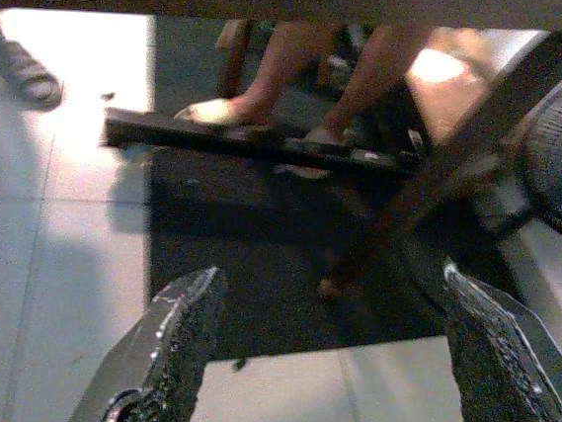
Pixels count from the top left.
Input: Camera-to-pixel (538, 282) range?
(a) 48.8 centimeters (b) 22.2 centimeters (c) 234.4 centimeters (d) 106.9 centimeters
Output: d
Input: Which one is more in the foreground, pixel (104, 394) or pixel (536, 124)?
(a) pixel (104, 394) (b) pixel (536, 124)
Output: a
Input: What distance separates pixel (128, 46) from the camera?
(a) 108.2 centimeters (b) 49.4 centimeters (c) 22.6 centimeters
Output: a
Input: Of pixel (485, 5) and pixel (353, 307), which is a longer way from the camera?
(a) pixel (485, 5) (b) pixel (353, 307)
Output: b
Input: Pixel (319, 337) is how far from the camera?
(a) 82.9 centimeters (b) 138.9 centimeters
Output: a
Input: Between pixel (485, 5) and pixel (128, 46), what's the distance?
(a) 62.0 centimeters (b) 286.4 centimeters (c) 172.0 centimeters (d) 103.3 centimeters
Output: d
